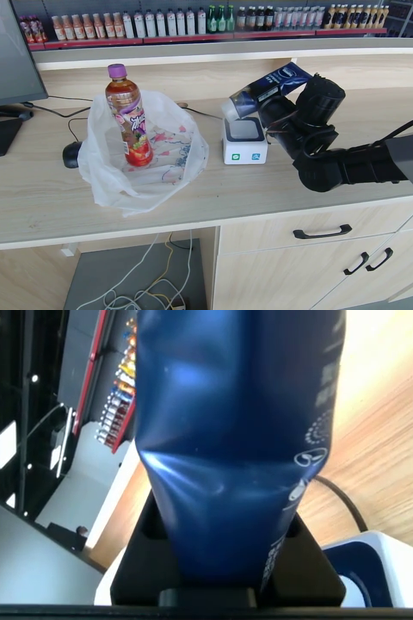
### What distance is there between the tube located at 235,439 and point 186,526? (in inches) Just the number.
0.9

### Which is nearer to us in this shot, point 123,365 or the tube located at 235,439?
tube located at 235,439

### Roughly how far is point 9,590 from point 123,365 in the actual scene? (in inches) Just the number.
62.5

